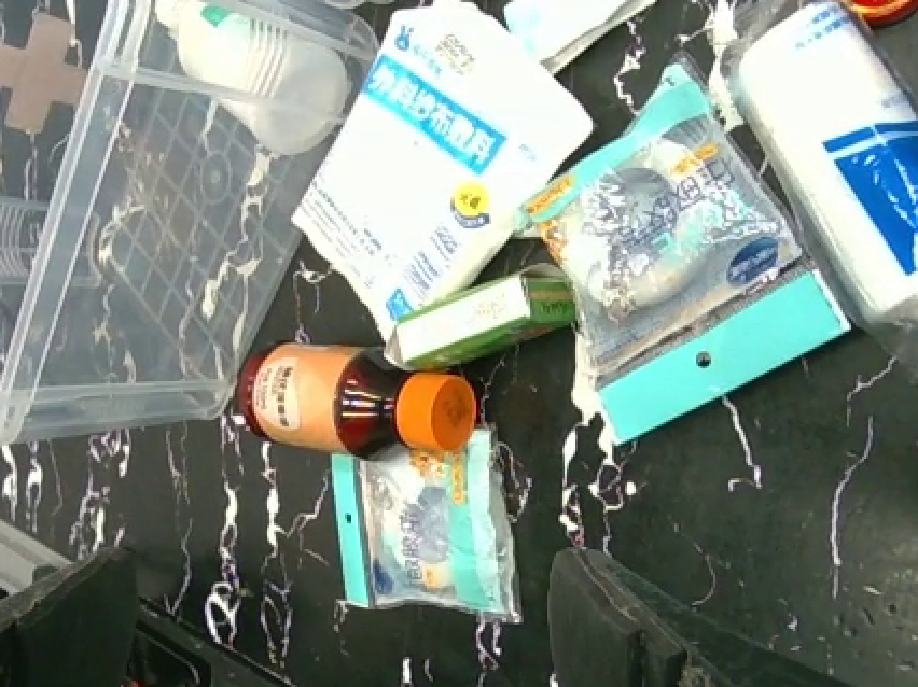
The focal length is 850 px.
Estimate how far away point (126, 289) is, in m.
0.333
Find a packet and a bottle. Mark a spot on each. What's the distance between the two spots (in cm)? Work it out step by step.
Packet: pixel (429, 530), depth ≈ 33.5 cm
Bottle: pixel (350, 403), depth ≈ 31.8 cm
Gap in the image plane ≈ 5.8 cm
Depth gap = 33.5 − 31.8 = 1.7 cm
Distance = √(gap in the image plane² + depth gap²) = √(5.8² + 1.7²) = 6.0 cm
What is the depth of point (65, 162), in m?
0.281
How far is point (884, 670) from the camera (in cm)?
24.4
